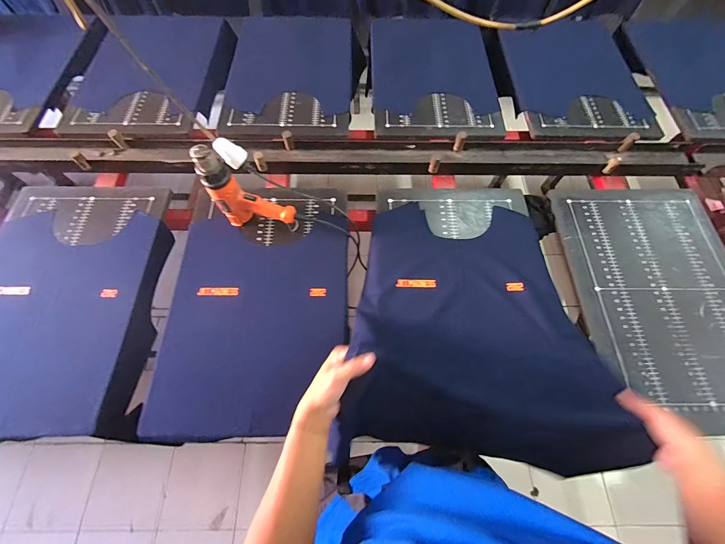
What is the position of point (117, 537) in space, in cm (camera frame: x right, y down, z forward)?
(-107.6, 116.6, 134.0)

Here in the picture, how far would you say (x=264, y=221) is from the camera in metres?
0.80

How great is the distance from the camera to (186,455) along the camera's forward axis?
147.1cm

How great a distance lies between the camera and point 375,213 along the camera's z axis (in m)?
0.82

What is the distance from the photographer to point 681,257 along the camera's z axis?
2.529 ft

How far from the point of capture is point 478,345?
63.8 centimetres

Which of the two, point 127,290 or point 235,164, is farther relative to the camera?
point 127,290

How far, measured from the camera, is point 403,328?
675 mm

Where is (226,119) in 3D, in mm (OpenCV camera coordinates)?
(-424, -476, 952)

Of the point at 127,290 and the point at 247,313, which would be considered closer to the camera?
the point at 247,313

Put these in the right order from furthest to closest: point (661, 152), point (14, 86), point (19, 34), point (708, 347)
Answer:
point (19, 34), point (14, 86), point (661, 152), point (708, 347)

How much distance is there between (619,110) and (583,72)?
0.732ft

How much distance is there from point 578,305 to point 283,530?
74.9 centimetres

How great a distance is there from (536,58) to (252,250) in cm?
129.8

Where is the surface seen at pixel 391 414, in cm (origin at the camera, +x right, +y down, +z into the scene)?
(6.1, 30.0, 64.3)

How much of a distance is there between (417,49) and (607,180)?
811 millimetres

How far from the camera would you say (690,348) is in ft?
2.24

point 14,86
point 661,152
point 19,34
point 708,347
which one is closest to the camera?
point 708,347

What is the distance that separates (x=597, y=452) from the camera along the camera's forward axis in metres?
0.54

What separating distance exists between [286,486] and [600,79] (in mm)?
1496

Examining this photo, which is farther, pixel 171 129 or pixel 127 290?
pixel 171 129

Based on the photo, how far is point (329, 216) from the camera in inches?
31.67

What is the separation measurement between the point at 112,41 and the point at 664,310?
1.94m
